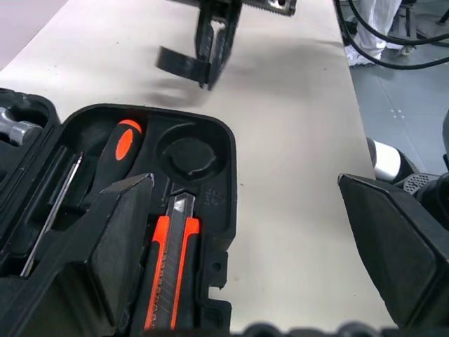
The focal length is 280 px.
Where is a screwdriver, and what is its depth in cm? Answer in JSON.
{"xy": [119, 154], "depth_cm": 20.8}
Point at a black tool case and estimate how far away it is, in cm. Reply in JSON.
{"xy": [86, 287], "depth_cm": 6.1}
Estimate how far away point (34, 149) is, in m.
0.201
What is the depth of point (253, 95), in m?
0.288
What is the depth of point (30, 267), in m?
0.159
